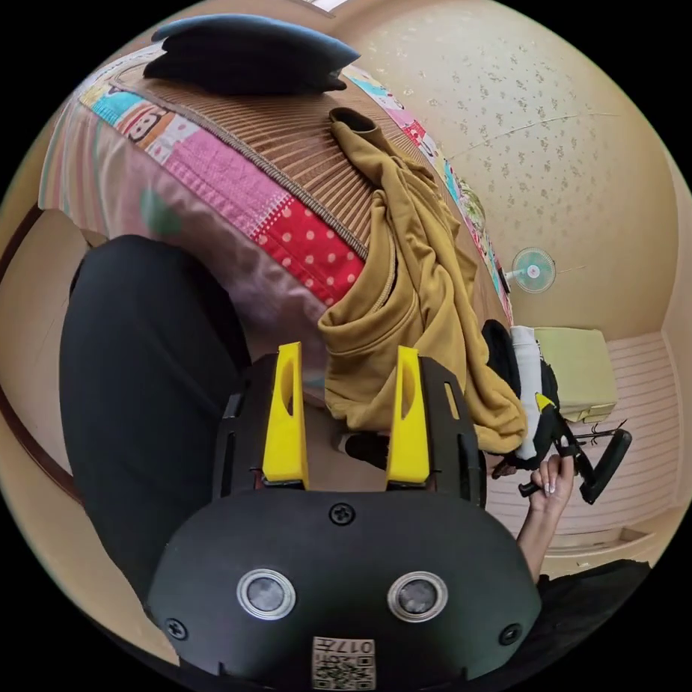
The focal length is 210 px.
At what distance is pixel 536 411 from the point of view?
14.95 inches

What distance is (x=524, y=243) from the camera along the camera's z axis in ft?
4.082

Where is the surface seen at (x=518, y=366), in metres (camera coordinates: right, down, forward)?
(0.455, 0.052, 0.444)

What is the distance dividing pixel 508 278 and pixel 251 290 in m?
1.974

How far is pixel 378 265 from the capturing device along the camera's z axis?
0.191 metres

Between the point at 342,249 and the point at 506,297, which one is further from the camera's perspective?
the point at 506,297

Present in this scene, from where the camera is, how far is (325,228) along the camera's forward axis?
0.563 ft

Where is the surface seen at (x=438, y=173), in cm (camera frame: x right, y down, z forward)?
(37.7, -71.7, 65.2)

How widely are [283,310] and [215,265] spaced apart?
0.285 feet

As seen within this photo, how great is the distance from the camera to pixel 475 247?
0.804 meters

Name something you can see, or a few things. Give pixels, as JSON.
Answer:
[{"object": "yellow long sleeve", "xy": [416, 283]}, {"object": "patchwork quilt", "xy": [214, 178]}]

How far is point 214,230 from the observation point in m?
0.146

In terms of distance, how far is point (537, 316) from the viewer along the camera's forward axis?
1.699m

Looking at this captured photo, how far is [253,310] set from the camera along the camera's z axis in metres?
0.222

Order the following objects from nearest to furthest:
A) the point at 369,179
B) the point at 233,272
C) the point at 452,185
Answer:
1. the point at 233,272
2. the point at 369,179
3. the point at 452,185

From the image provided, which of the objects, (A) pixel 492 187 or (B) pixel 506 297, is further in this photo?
(B) pixel 506 297

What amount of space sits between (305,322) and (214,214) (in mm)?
138

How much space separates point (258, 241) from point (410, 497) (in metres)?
0.190
